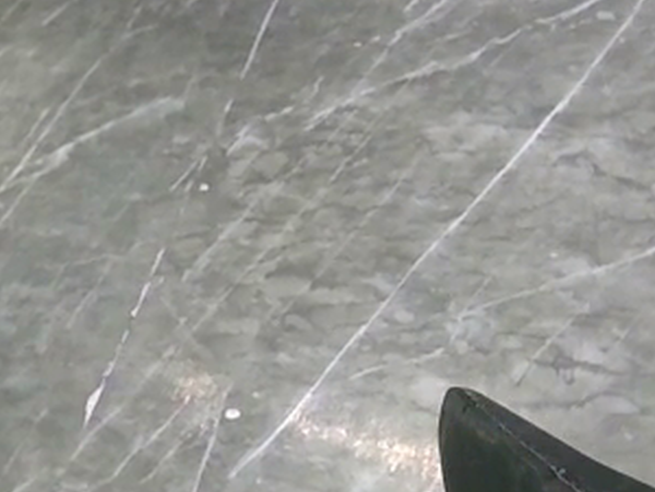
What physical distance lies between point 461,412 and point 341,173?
0.339 metres

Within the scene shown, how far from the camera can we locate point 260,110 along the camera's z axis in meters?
0.515

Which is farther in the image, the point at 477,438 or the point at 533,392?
the point at 533,392

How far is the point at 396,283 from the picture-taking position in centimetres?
43.3

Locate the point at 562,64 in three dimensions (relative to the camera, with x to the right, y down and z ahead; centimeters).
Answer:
(11.7, -9.1, 45.9)

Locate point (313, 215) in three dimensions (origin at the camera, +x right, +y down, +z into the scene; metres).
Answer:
(-0.009, -0.016, 0.468)

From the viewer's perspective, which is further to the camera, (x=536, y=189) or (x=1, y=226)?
(x=1, y=226)

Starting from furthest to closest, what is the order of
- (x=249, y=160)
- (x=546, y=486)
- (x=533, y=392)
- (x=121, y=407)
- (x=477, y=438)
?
(x=249, y=160), (x=121, y=407), (x=533, y=392), (x=477, y=438), (x=546, y=486)

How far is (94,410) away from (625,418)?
267mm

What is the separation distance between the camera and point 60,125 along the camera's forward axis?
57.3 centimetres

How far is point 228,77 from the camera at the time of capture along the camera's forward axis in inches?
21.15

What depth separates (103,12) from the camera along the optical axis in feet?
2.004

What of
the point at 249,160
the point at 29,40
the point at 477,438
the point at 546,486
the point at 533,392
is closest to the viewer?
the point at 546,486

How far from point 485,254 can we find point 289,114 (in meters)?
0.151

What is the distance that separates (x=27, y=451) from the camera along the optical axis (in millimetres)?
462

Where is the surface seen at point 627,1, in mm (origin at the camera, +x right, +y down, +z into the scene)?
(150, -123, 463)

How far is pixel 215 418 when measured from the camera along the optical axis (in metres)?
0.431

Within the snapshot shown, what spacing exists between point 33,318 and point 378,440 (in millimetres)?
232

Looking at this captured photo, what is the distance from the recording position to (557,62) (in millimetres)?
460

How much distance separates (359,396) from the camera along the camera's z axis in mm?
411

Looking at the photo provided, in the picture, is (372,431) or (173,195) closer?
(372,431)

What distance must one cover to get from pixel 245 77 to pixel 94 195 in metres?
0.119

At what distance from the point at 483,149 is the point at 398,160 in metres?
0.044
